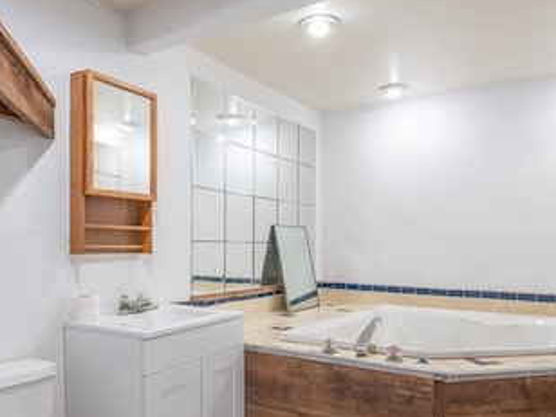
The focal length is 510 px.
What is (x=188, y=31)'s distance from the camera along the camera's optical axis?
233 centimetres

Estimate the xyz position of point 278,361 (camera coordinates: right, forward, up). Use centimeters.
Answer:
(0, 230, -72)

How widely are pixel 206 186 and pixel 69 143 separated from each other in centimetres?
95

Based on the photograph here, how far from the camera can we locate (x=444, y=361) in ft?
7.08

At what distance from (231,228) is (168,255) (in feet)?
1.92

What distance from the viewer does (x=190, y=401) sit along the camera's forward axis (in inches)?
79.3

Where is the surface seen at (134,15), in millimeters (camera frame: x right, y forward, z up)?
(-677, 2491, 882)

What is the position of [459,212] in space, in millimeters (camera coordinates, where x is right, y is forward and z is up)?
(1224, 3611, -47)

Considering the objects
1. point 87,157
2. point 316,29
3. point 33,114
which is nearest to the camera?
point 33,114

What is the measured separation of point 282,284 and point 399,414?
1.63m

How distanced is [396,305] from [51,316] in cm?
246

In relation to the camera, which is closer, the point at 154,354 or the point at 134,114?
the point at 154,354

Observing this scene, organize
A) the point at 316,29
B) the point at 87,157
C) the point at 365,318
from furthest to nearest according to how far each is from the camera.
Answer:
the point at 365,318 > the point at 316,29 > the point at 87,157

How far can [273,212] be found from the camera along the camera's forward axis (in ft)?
11.7

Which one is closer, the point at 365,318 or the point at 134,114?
the point at 134,114

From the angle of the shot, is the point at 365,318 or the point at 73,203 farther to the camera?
the point at 365,318

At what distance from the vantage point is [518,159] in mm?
3466

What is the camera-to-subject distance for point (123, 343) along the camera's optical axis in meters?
1.86

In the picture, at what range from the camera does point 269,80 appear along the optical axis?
11.3 ft

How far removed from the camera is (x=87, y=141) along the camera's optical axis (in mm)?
2159

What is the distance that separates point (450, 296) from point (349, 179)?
1.16 m

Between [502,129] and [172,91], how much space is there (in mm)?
2146

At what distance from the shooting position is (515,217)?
3.44m
